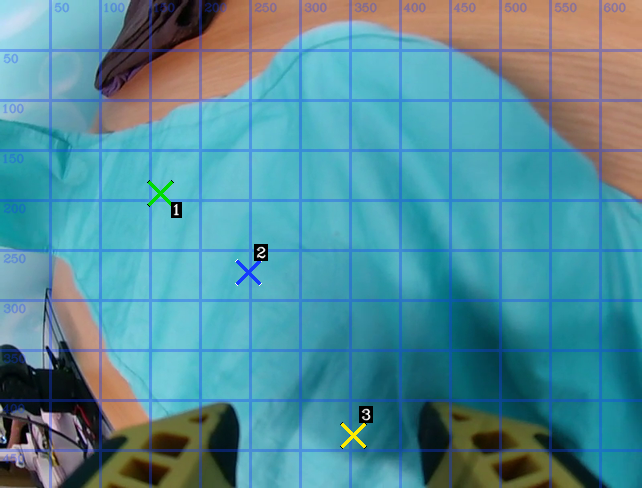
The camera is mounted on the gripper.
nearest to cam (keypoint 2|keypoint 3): Keypoint 3.
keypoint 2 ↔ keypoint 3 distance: 9 cm.
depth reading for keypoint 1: 24 cm.
